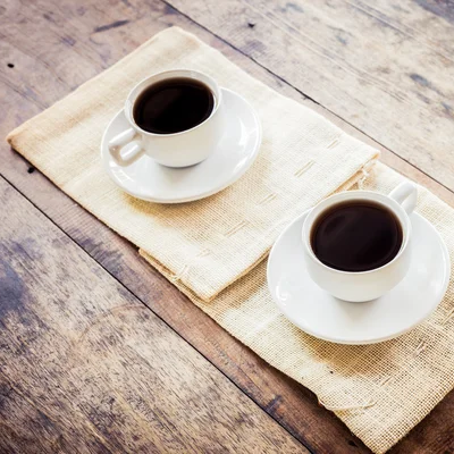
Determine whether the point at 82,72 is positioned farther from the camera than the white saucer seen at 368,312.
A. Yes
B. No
A. Yes
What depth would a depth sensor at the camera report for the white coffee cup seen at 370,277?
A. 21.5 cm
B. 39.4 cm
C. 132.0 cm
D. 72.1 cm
D. 72.1 cm
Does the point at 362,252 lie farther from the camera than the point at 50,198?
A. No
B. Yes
A. No
